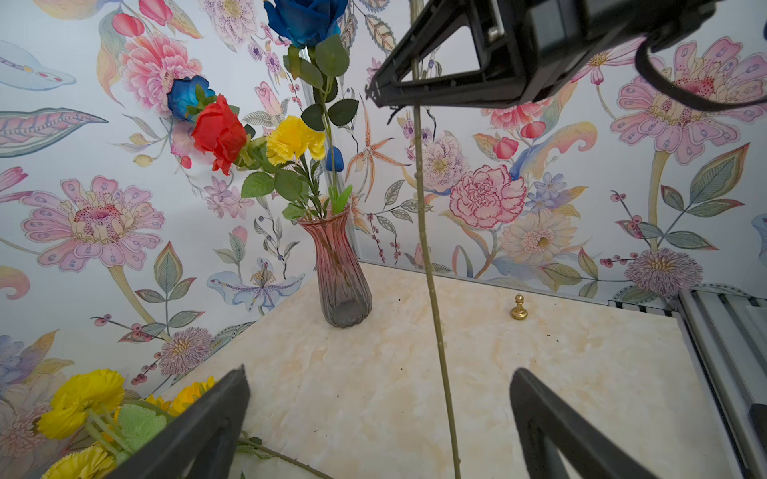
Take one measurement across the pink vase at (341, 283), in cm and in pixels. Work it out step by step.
Real span ≈ 20.3 cm
Opposite edges: (324, 218), (353, 324)
Apparent span = √((353 − 324)² + (324 − 218)²) = 110 px
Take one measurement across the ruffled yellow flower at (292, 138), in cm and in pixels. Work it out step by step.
Real span ≈ 7.1 cm
Opposite edges: (266, 142), (324, 134)
Apparent span = √((324 − 266)² + (142 − 134)²) = 59 px
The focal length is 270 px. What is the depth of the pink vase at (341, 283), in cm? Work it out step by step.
Depth = focal length × real span / apparent span = 270 × 20.3 / 110 = 49.8 cm
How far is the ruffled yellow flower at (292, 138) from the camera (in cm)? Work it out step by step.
Depth = focal length × real span / apparent span = 270 × 7.1 / 59 = 32.5 cm
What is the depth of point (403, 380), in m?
0.401
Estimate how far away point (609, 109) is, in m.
0.420
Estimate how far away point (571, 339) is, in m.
0.408
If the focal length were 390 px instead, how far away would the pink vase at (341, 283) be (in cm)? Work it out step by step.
Depth = focal length × real span / apparent span = 390 × 20.3 / 110 = 72.0 cm
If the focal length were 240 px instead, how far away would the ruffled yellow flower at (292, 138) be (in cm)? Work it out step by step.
Depth = focal length × real span / apparent span = 240 × 7.1 / 59 = 28.9 cm
